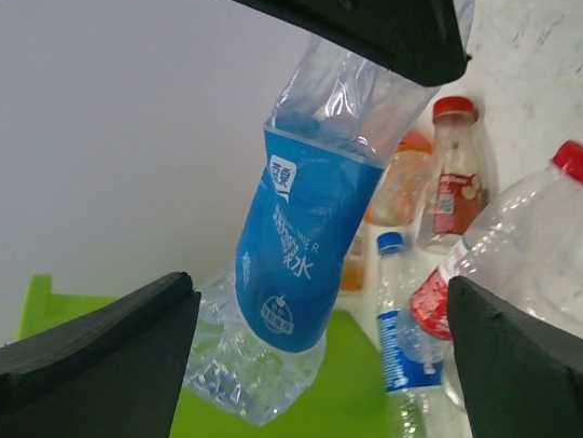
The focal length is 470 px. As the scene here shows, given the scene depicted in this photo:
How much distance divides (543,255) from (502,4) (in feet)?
0.79

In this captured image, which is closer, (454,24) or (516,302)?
(454,24)

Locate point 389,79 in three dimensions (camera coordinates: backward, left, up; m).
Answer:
(-0.129, -0.028, 0.039)

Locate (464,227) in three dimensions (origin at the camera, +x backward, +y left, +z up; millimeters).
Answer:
(-390, -150, -7)

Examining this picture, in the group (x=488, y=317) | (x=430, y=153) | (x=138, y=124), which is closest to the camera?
(x=488, y=317)

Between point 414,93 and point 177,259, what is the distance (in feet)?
2.06

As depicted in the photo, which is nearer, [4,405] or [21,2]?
[4,405]

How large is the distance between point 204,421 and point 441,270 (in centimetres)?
23.8

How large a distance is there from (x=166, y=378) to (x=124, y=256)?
0.59 meters

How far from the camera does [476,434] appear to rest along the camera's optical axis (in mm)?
113

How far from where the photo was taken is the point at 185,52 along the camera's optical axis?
73.3cm

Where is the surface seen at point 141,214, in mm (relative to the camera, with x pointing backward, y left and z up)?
(-699, 215, 7)

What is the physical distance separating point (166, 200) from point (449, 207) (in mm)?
452

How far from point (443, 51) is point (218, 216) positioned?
641 millimetres

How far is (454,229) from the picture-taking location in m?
0.39

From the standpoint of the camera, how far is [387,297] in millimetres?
486

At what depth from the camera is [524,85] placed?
0.40m

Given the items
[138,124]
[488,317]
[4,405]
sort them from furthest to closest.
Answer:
[138,124] > [488,317] > [4,405]

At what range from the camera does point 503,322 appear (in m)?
0.10

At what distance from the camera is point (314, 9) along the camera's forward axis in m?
0.12

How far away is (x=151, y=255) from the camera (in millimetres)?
702

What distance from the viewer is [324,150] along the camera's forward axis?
128mm

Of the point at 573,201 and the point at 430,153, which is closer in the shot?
the point at 573,201
